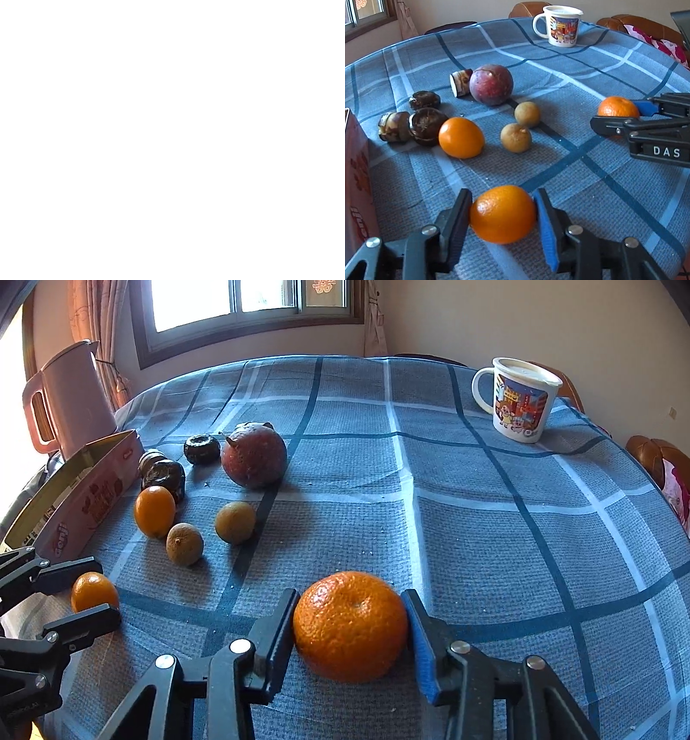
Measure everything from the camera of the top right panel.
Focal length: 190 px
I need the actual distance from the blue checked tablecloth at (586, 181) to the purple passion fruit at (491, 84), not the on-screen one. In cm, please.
~14 cm

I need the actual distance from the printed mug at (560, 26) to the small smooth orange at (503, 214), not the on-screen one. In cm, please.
~44 cm

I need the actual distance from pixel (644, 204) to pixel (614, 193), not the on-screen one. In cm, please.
~3 cm

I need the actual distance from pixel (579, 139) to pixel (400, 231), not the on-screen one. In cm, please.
~18 cm

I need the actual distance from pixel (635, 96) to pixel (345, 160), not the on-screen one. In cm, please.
~37 cm

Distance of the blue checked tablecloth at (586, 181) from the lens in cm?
That's 15 cm.

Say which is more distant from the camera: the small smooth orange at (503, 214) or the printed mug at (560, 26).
Farther: the printed mug

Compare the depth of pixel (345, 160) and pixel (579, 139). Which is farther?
Pixel (579, 139) is farther.

